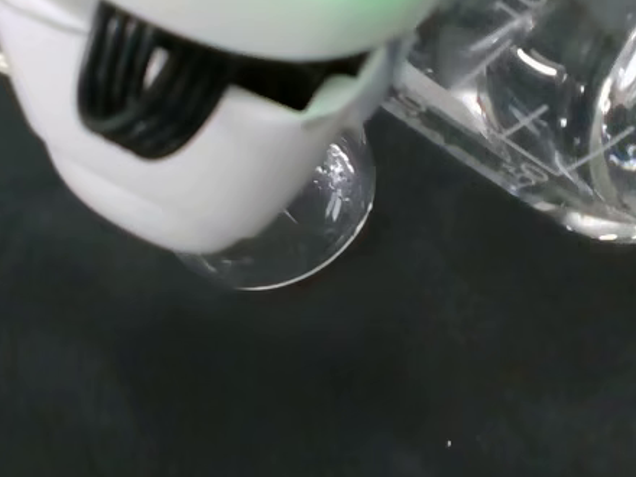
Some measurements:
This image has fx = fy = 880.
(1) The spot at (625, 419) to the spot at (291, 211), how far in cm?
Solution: 10.0
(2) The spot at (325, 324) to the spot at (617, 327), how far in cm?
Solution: 6.8
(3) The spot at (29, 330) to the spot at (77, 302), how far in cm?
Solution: 1.6
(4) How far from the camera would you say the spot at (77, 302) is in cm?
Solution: 24.8
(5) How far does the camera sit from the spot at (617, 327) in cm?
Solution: 19.7
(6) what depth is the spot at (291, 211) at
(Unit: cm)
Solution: 23.9
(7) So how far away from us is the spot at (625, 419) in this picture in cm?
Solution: 18.7
